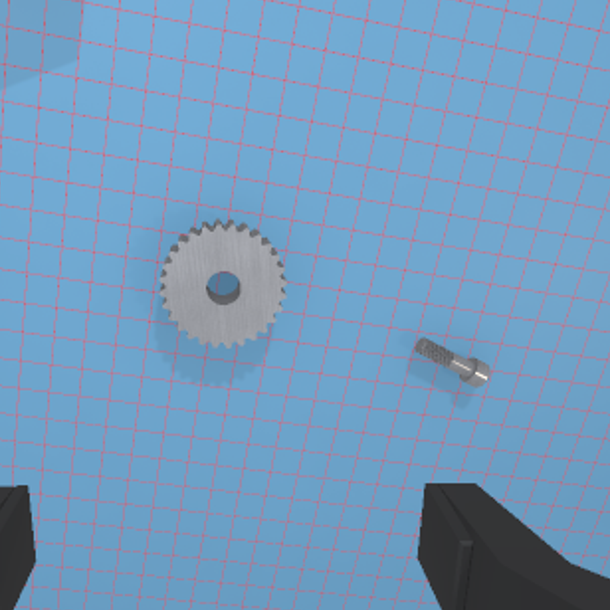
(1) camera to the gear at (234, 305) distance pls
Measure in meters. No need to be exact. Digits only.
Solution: 0.25
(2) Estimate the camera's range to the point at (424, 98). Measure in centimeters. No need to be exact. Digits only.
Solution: 25
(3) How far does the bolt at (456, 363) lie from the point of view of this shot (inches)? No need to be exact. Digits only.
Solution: 11
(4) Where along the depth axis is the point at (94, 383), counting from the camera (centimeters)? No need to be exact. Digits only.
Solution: 26
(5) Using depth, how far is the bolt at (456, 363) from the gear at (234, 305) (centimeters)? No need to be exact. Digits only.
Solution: 11
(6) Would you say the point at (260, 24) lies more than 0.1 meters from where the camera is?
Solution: Yes
